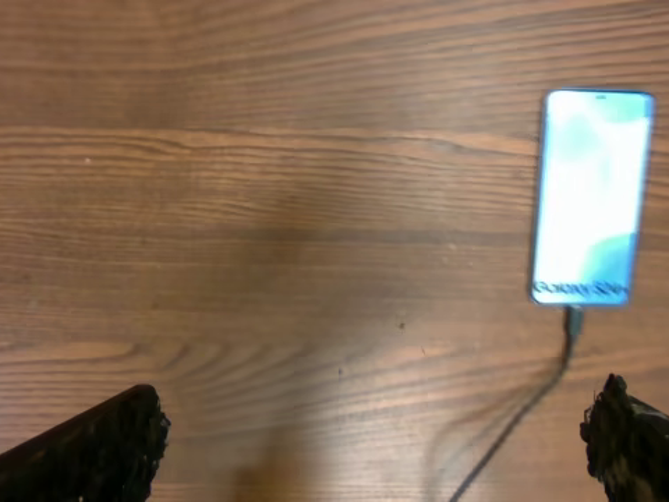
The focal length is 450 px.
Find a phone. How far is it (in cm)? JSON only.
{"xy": [598, 120], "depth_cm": 32.1}
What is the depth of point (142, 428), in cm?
8.9
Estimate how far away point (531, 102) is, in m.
0.325
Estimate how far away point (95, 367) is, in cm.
35.3
